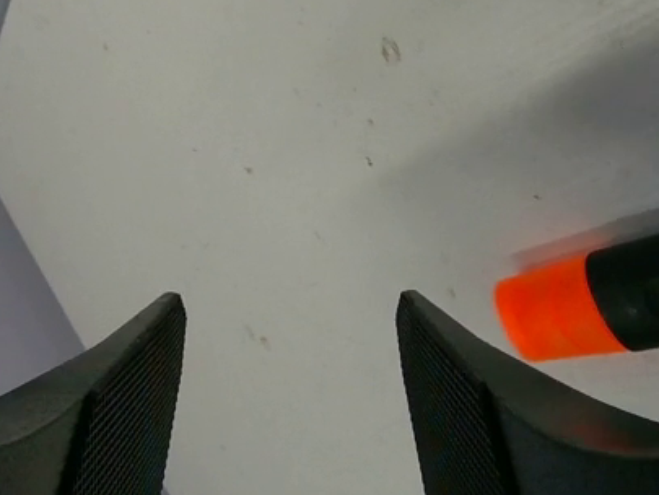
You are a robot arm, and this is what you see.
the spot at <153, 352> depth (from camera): 0.117 m
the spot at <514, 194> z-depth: 0.183 m
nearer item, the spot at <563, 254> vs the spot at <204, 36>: the spot at <563, 254>
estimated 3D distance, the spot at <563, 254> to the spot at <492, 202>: 0.025 m
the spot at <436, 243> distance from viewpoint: 0.212 m
